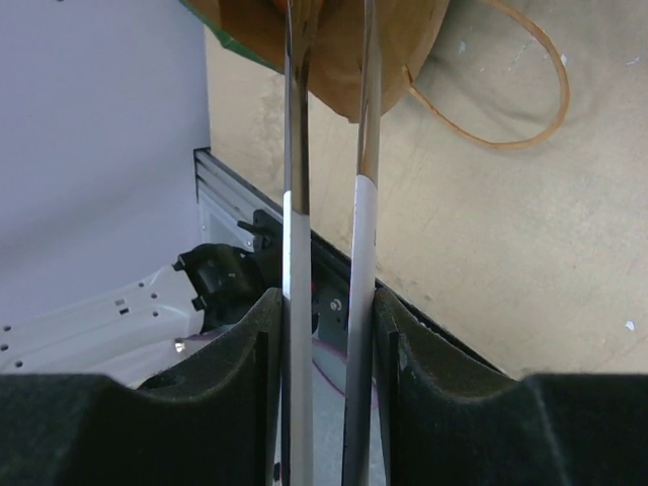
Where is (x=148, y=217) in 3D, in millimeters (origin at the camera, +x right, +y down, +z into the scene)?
(-286, -42, 718)

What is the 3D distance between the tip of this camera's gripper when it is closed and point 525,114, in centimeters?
20.7

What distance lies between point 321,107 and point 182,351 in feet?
0.918

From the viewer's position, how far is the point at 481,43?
11.31 inches

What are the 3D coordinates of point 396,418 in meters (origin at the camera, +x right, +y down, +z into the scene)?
(0.014, 0.034, 0.084)

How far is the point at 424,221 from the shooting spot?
14.60 inches

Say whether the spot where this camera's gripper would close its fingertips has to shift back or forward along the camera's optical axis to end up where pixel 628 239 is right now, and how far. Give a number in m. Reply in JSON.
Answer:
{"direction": "forward", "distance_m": 0.099}

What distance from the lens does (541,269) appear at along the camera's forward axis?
298 millimetres

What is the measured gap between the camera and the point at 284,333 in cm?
12.2

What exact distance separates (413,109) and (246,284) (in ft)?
0.786

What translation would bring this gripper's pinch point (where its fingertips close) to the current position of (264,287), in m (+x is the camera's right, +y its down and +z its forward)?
(-0.068, 0.031, 0.340)

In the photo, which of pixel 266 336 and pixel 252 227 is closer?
pixel 266 336

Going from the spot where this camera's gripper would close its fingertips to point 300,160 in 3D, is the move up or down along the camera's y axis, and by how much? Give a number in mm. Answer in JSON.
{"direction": "up", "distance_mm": 44}

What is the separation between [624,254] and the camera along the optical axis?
252 mm

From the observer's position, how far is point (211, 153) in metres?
0.679

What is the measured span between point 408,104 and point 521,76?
9.7cm

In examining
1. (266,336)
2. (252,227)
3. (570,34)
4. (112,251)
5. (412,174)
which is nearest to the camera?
(266,336)

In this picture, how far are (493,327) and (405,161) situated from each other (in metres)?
0.154

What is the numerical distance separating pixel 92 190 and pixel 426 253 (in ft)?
1.668

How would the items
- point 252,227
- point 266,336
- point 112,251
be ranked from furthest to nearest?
1. point 112,251
2. point 252,227
3. point 266,336

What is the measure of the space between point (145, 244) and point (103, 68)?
0.283 m

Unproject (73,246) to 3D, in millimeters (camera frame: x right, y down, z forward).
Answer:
(-377, 5, 661)

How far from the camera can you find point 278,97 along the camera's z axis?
492mm

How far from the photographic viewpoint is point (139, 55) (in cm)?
59.6

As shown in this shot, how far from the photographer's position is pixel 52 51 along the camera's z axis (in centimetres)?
53.2

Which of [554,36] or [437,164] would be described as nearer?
[554,36]

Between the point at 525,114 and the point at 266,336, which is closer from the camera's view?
the point at 266,336
